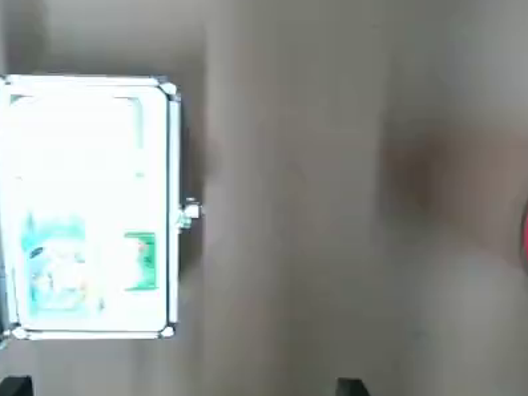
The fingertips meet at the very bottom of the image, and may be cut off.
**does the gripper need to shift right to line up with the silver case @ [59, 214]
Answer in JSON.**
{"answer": false}

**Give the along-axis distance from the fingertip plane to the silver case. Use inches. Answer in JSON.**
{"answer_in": 13.8}

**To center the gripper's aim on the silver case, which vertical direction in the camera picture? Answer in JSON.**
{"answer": "up"}

